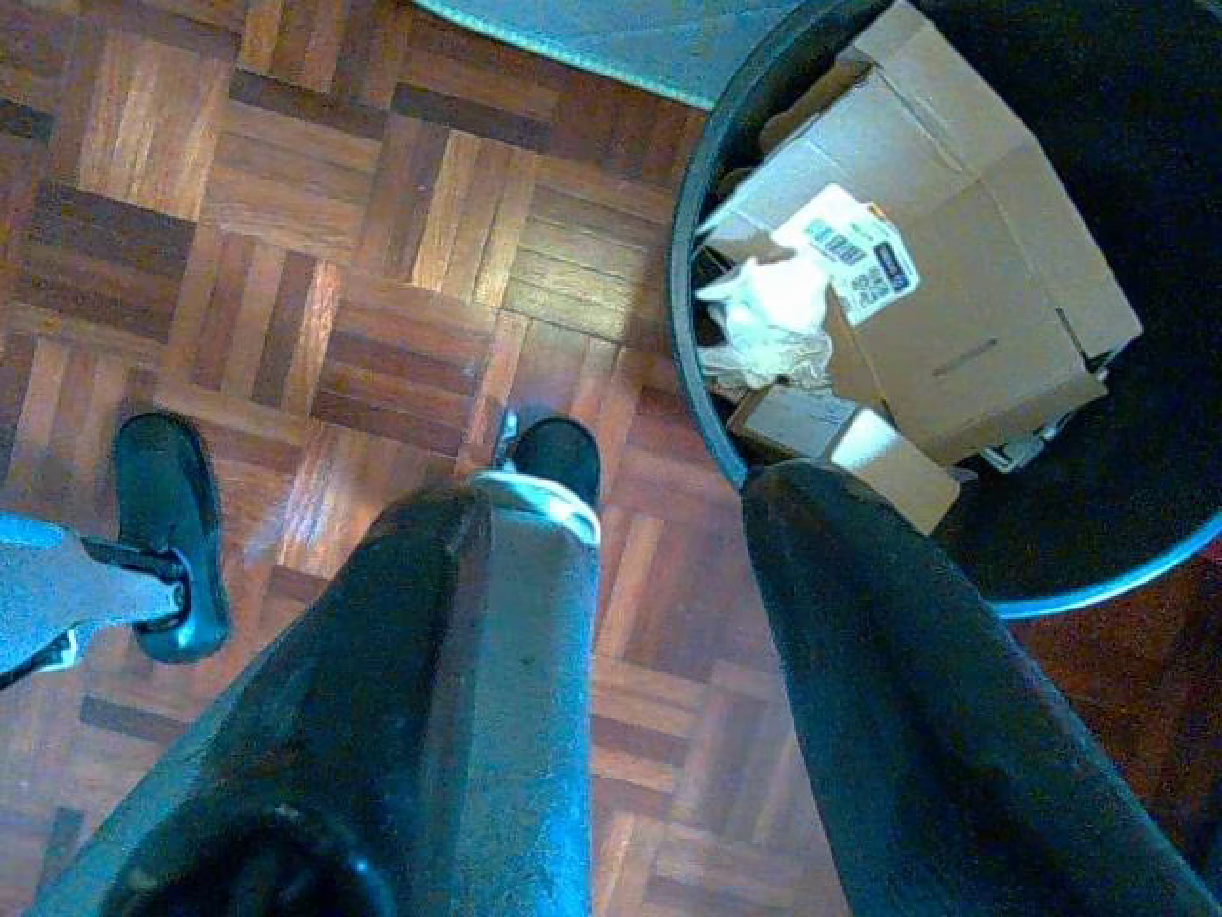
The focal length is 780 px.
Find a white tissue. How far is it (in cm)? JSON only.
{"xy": [770, 306], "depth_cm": 38.5}
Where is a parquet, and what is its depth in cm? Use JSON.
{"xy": [333, 230], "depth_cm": 58.9}
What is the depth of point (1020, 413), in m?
0.387
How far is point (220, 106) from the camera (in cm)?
58.0
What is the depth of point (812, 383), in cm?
40.4
